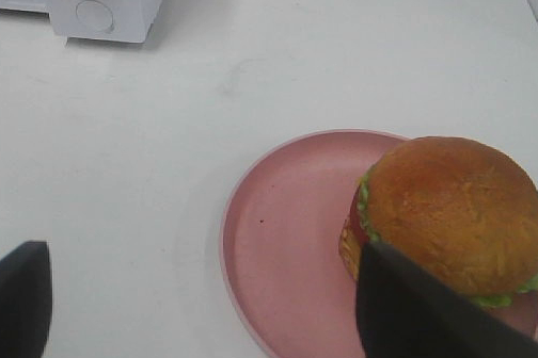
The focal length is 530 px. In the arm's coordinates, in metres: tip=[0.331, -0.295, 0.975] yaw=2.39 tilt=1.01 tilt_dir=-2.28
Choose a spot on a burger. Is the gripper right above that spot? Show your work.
Burger: at (451, 212)
Going straight down, the gripper lands: below the picture
Error right in the picture ≈ 0.126 m
Error up in the picture ≈ 0.093 m
Picture right, in the arm's axes = (cos(yaw), sin(yaw)) = (cos(2.39), sin(2.39)) = (-0.731, 0.683)
Picture up, in the arm's axes = (-sin(yaw), cos(yaw)) = (-0.683, -0.731)
Move = error right × picture right + error up × picture up = 0.126 × (-0.731, 0.683) + 0.093 × (-0.683, -0.731) = (-0.156, 0.018) m
Target = tip + move = (0.331, -0.295) + (-0.156, 0.018) = (0.175, -0.277) m
Length of the move = √((-0.156)² + 0.018²) = 0.157 m
Lined up (within 0.02 m)? 0.157 ≥ 0.02, so no
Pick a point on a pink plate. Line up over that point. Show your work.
Pink plate: at (293, 256)
Going straight down, the gripper lands: below the picture
Error right in the picture ≈ 0.050 m
Error up in the picture ≈ 0.111 m
Picture right, in the arm's axes = (cos(yaw), sin(yaw)) = (cos(2.39), sin(2.39)) = (-0.731, 0.683)
Picture up, in the arm's axes = (-sin(yaw), cos(yaw)) = (-0.683, -0.731)
Move = error right × picture right + error up × picture up = 0.050 × (-0.731, 0.683) + 0.111 × (-0.683, -0.731) = (-0.112, -0.047) m
Target = tip + move = (0.331, -0.295) + (-0.112, -0.047) = (0.219, -0.342) m
Length of the move = √((-0.112)² + (-0.047)²) = 0.121 m
Lined up before moving (within 0.02 m)? 0.121 ≥ 0.02, so no
